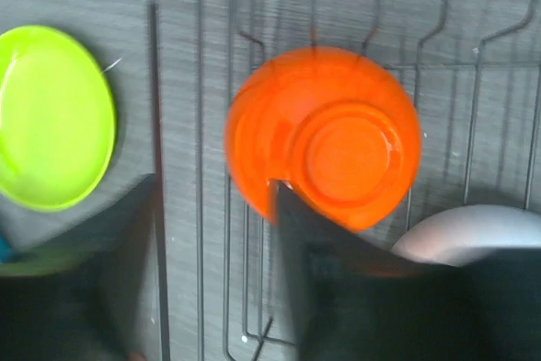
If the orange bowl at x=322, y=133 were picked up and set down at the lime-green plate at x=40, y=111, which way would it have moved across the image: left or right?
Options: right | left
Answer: left
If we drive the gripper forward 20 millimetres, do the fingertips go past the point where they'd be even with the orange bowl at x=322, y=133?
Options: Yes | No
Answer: No
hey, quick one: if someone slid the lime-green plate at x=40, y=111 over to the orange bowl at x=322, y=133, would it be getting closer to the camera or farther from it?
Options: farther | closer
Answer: closer
